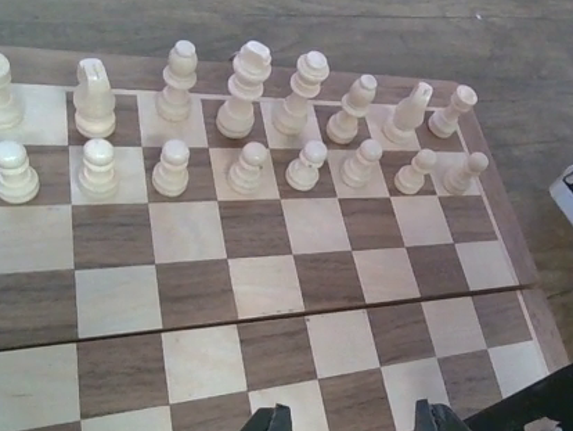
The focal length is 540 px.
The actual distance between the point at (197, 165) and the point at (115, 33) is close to 11.0 cm.
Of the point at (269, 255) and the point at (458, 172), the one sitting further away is the point at (458, 172).
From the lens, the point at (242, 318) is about 23.4 cm away.
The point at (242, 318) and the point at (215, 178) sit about 7.0 cm from each other.
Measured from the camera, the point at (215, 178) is 26.4 cm away.
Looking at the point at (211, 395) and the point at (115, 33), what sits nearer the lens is the point at (211, 395).
